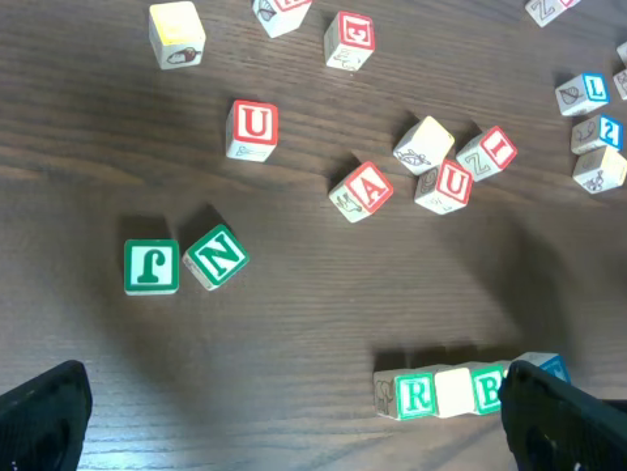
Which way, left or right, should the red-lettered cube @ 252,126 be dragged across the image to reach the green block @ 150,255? left
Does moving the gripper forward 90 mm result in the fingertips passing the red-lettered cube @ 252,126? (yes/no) no
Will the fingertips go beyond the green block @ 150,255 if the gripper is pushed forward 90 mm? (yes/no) no
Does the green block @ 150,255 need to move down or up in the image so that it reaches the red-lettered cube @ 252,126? up
